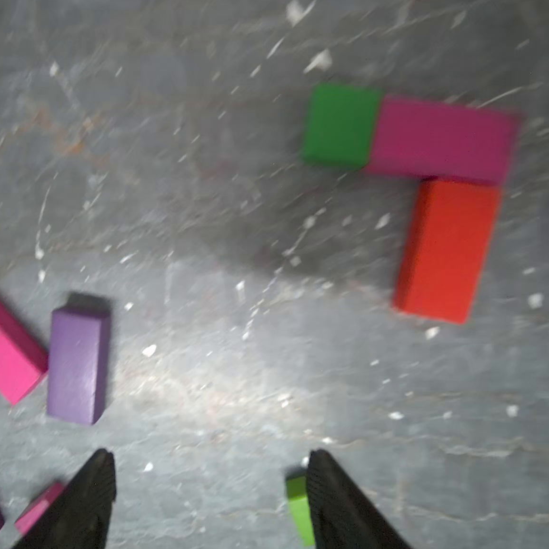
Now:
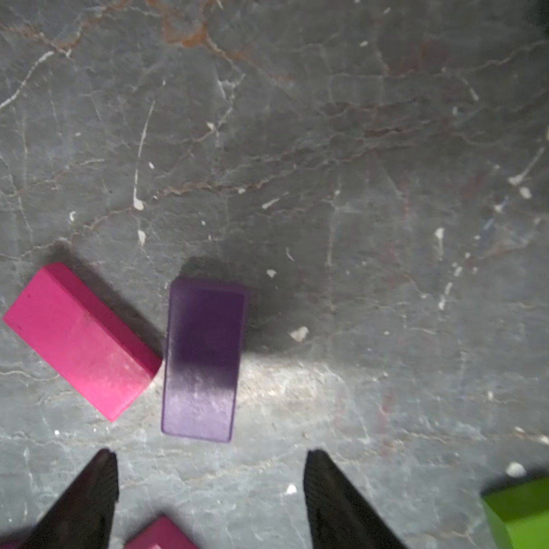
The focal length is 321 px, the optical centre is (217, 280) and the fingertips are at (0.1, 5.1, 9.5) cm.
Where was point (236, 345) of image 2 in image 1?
[94, 356]
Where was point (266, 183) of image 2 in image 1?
[123, 244]
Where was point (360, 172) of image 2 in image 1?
[185, 241]
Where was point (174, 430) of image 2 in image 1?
[56, 416]
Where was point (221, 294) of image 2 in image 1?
[84, 320]
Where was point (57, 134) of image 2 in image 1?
out of view
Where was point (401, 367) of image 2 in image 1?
[220, 379]
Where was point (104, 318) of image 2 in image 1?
[11, 332]
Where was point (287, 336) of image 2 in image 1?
[141, 352]
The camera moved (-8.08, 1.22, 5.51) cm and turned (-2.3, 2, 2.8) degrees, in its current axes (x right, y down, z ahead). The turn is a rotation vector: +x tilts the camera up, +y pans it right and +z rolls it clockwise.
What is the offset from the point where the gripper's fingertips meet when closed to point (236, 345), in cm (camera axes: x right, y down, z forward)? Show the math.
Match in image 1: (94, 356)
Lens distortion: small
Corrected for the turn = (94, 356) rotated by (2.3, -2, -2.8) degrees = (86, 350)
Parallax in x = 86 − 236 = -150 px
Pixels from centre = 86 − 217 = -131 px
Depth = (focal length × move right − pixels from centre × move ahead) ÷ parallax = (321 × (-8.08) − (-131) × 5.51) ÷ (-150) = (-2593.68 − (-721.81)) ÷ (-150) = -1871.87 ÷ (-150) = 12.5 cm
Right of the camera ≈ 0.7 cm
Down from the camera ≈ 2.3 cm
From the fingertips = (right, down, depth) − fingertips = (0.7, 2.3, 12.5) − (0.1, 5.1, 9.5) = (0.6, -2.8, 3.0) cm
Between the fingers? no
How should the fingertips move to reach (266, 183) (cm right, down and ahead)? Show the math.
Match in image 1: (123, 244)
Lens distortion: small
Corrected for the turn = (123, 244) rotated by (2.3, -2, -2.8) degrees = (108, 235)
Parallax in x = 108 − 266 = -158 px
Pixels from centre = 108 − 217 = -109 px
Depth = (focal length × move right − pixels from centre × move ahead) ÷ parallax = (321 × (-8.08) − (-109) × 5.51) ÷ (-158) = (-2593.68 − (-600.59)) ÷ (-158) = -1993.09 ÷ (-158) = 12.6 cm
Right of the camera ≈ 1.9 cm
Down from the camera ≈ -3.6 cm
From the fingertips = (right, down, depth) − fingertips = (1.9, -3.6, 12.6) − (0.1, 5.1, 9.5) = (1.8, -8.7, 3.1) cm
Between the fingers? no
